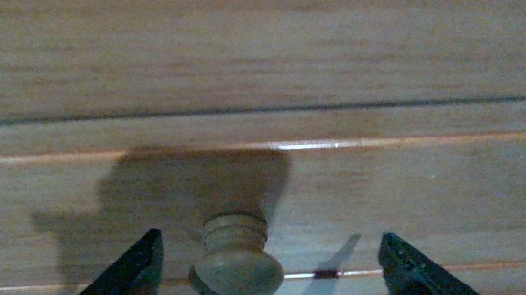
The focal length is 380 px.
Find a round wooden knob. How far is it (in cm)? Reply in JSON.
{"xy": [238, 275], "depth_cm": 9.5}
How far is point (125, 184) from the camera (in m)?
0.091
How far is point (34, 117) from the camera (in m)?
0.075
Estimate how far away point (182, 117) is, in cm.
7.6
